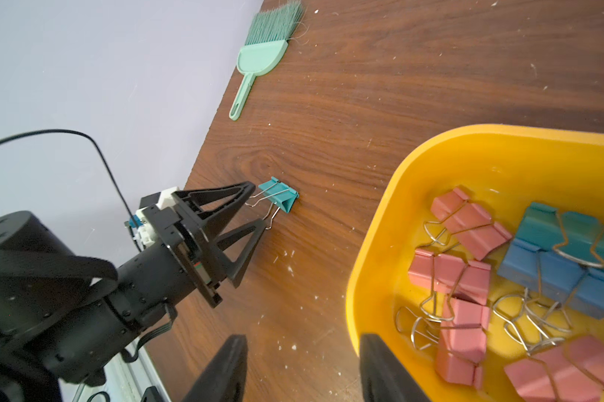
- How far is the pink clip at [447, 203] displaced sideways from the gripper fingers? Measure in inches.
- Right: 5.0 in.
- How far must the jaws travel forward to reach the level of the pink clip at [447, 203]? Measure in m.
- Approximately 0.123 m.
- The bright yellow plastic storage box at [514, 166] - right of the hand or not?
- Yes.
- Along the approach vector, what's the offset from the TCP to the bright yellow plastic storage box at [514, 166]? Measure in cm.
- Approximately 10.7 cm.
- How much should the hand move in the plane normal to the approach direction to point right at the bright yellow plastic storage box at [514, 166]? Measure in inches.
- Right: 6.1 in, up: 1.4 in.
